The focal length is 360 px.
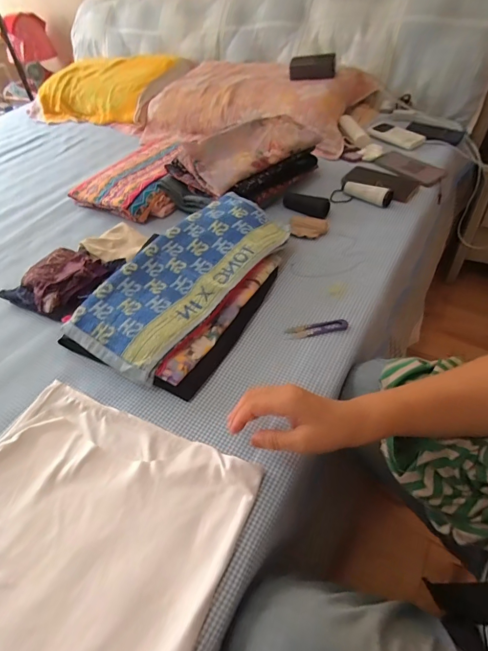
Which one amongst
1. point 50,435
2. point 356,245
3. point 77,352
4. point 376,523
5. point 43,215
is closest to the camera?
point 50,435

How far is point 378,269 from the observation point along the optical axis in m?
0.690

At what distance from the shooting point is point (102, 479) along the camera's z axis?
0.435 meters

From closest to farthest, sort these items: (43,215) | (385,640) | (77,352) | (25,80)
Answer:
(385,640), (77,352), (43,215), (25,80)

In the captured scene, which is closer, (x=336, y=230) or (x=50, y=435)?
(x=50, y=435)

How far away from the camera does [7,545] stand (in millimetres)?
392

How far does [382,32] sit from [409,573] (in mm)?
1380

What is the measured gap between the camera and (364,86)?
1044 mm

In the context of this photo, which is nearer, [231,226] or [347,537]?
[231,226]

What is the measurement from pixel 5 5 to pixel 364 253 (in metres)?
2.494

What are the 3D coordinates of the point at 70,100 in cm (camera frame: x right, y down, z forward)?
(-67.3, -87.2, 132.0)

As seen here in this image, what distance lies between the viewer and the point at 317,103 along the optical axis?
94.7cm

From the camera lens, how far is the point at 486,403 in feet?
1.246

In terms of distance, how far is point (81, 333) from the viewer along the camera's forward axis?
1.709ft

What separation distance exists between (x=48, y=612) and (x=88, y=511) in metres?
0.089

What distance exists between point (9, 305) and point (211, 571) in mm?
548

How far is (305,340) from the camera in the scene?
1.867 ft

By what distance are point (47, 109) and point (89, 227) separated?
0.910 metres

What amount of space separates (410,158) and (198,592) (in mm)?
991

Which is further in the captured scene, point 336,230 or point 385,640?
point 336,230

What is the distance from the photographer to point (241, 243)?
2.041ft

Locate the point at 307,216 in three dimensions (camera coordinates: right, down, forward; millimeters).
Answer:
(137, -236, 762)

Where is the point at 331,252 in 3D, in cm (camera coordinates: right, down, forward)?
(17.3, -14.6, 70.6)
